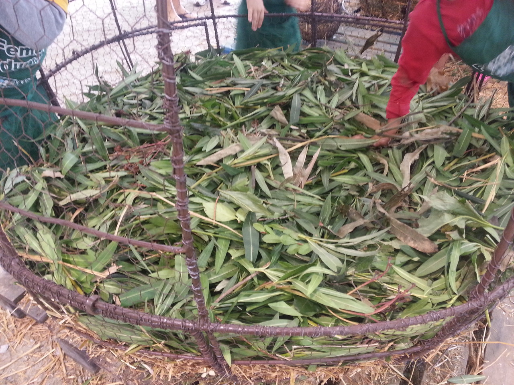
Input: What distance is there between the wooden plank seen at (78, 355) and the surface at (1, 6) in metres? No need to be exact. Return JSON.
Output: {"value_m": 1.0}
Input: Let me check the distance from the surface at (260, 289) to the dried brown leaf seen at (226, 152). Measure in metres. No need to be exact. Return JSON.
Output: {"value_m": 0.4}
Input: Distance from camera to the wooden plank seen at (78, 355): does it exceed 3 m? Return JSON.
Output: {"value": false}
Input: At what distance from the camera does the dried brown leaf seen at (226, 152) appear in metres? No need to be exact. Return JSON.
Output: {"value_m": 1.4}
